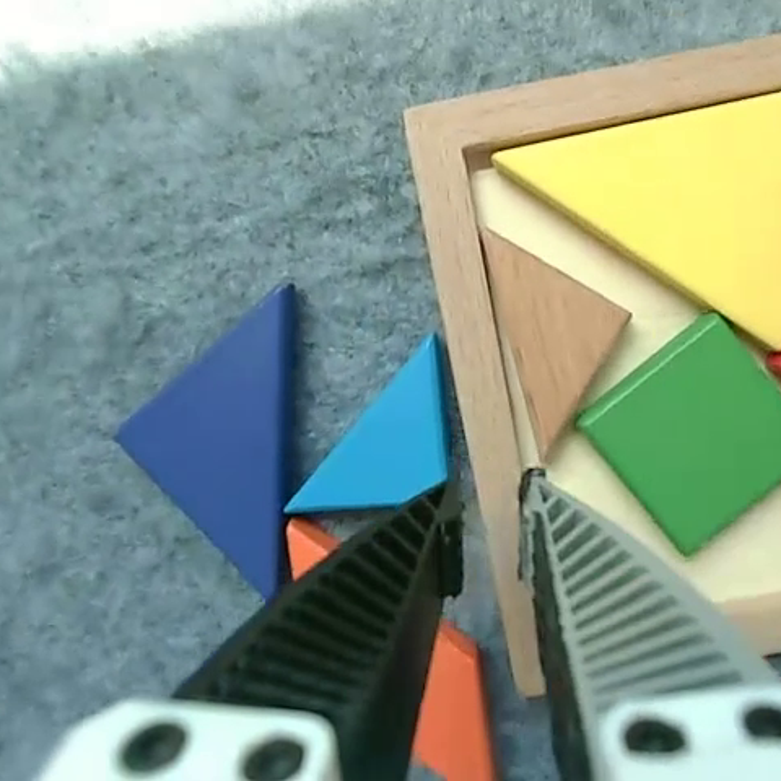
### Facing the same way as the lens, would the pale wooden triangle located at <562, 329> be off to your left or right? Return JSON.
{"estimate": "right"}

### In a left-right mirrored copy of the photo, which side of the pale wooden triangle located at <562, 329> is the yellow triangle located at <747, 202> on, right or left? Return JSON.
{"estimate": "left"}

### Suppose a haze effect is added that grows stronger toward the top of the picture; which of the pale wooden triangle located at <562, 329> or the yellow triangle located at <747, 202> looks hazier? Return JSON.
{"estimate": "the yellow triangle"}

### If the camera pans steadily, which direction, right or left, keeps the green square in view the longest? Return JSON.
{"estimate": "right"}

